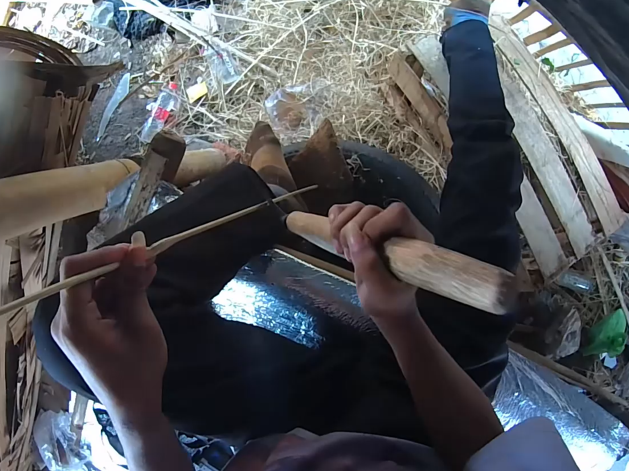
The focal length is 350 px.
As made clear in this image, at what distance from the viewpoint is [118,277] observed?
201 millimetres

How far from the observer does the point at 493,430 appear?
0.301m

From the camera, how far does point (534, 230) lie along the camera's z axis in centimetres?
64.4

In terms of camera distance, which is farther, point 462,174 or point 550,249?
point 550,249

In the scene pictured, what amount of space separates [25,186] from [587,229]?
1.046 metres

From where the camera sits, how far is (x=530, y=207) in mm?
645

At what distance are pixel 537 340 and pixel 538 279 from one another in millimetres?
440

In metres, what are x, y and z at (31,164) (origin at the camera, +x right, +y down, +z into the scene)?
(-0.411, -0.116, 0.386)

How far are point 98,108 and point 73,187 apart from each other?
96.0cm

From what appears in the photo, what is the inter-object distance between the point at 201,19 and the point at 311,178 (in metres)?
0.837

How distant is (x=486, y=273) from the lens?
0.654 feet

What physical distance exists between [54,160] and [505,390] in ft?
2.839

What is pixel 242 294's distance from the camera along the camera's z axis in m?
0.574

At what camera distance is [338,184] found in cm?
64.0

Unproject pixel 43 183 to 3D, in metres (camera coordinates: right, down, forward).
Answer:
(-0.350, -0.076, 0.354)

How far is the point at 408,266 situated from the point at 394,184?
0.453 meters

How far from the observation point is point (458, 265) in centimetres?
21.4

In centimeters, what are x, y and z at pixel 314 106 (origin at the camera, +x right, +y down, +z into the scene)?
(0.6, -35.2, 91.5)

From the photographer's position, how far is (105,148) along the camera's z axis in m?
1.108
